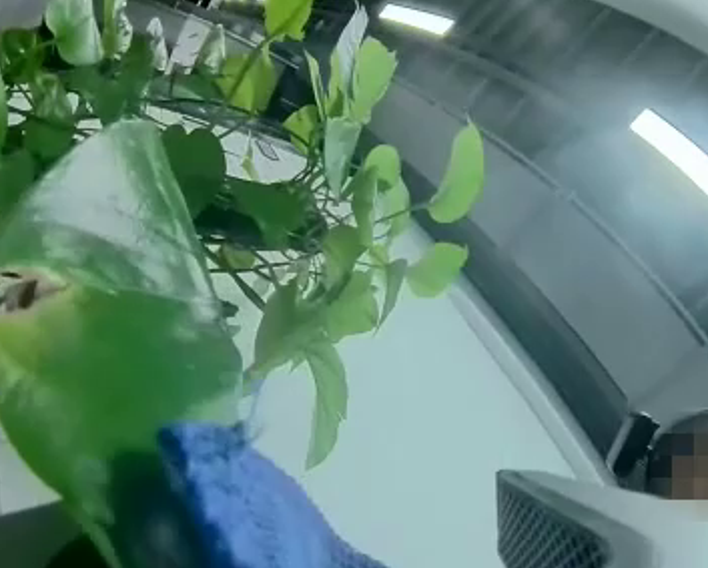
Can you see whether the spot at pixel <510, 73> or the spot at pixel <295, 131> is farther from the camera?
Given the spot at pixel <510, 73> and the spot at pixel <295, 131>, the farther one from the lens is the spot at pixel <510, 73>.
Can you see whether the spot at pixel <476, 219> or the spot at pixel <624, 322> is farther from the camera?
Given the spot at pixel <476, 219> and the spot at pixel <624, 322>, the farther one from the lens is the spot at pixel <476, 219>.
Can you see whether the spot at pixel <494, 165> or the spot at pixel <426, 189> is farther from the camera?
Given the spot at pixel <494, 165> and the spot at pixel <426, 189>, the farther one from the lens is the spot at pixel <426, 189>.
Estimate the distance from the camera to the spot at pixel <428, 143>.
From where the picture was taken, the spot at pixel <428, 143> is about 2.44 m away.
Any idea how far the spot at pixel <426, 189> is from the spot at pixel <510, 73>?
The actual distance between the spot at pixel <426, 189> and the spot at pixel <510, 73> is close to 1.33 m.
